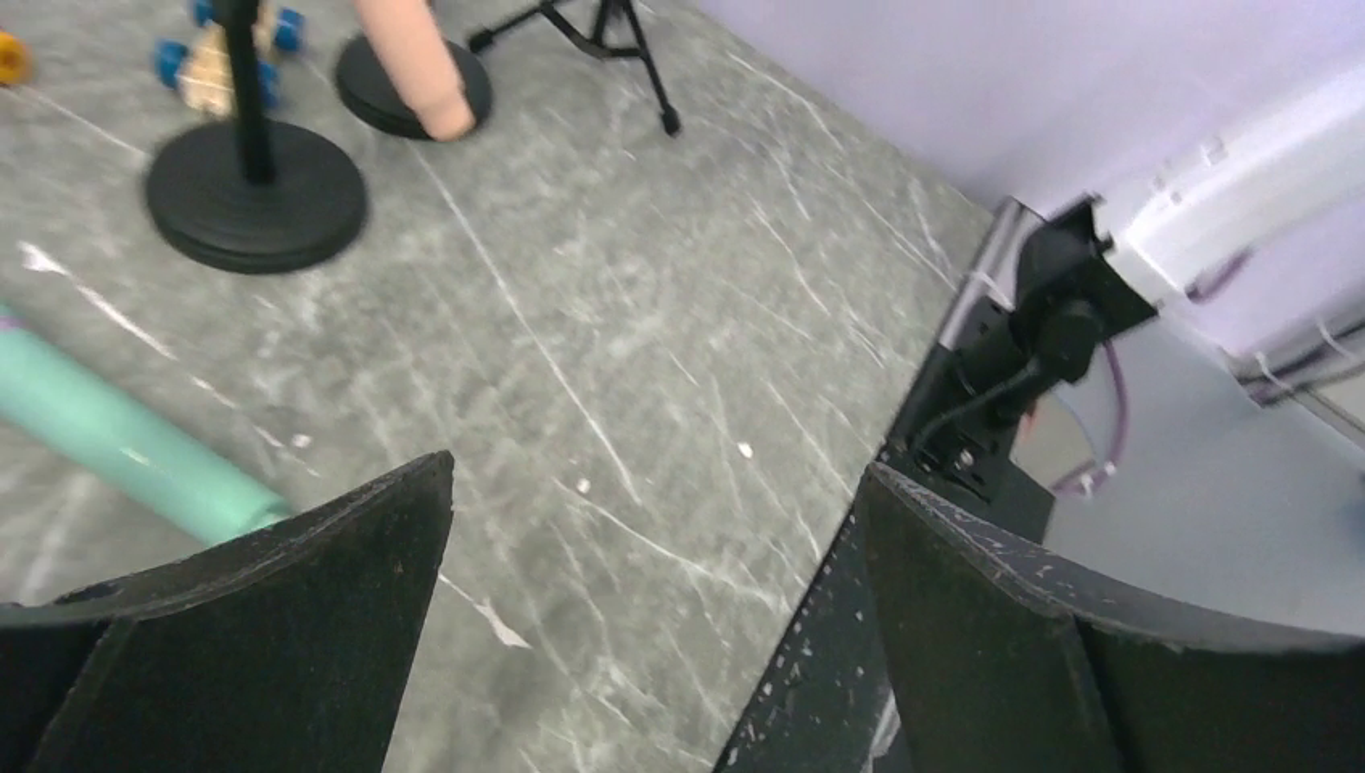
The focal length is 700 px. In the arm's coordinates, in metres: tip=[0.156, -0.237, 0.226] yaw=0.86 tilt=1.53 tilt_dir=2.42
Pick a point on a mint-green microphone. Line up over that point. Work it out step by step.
Mint-green microphone: pixel (58, 401)
Going straight down, the gripper lands at: (510, 699)
Error right in the image ≈ -0.207 m
Error up in the image ≈ 0.088 m
Image right, in the arm's axes = (cos(yaw), sin(yaw)) = (cos(0.86), sin(0.86)) = (0.652, 0.758)
Image up, in the arm's axes = (-sin(yaw), cos(yaw)) = (-0.758, 0.652)
Move = error right · image right + error up · image up = -0.207 · (0.652, 0.758) + 0.088 · (-0.758, 0.652) = (-0.202, -0.100) m
Target = tip + move = (0.156, -0.237) + (-0.202, -0.100) = (-0.046, -0.337) m
Length of the move = √((-0.202)² + (-0.100)²) = 0.225 m
Lined up to begin with (within 0.02 m)? 0.225 ≥ 0.02, so no
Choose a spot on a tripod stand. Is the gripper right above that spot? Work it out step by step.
Tripod stand: pixel (258, 205)
Going straight down, the gripper lands at: (510, 699)
Error right in the image ≈ -0.183 m
Error up in the image ≈ 0.237 m
Image right, in the arm's axes = (cos(yaw), sin(yaw)) = (cos(0.86), sin(0.86)) = (0.652, 0.758)
Image up, in the arm's axes = (-sin(yaw), cos(yaw)) = (-0.758, 0.652)
Move = error right · image right + error up · image up = -0.183 · (0.652, 0.758) + 0.237 · (-0.758, 0.652) = (-0.299, 0.016) m
Target = tip + move = (0.156, -0.237) + (-0.299, 0.016) = (-0.143, -0.221) m
Length of the move = √((-0.299)² + 0.016²) = 0.299 m
Lined up (within 0.02 m)? 0.299 ≥ 0.02, so no
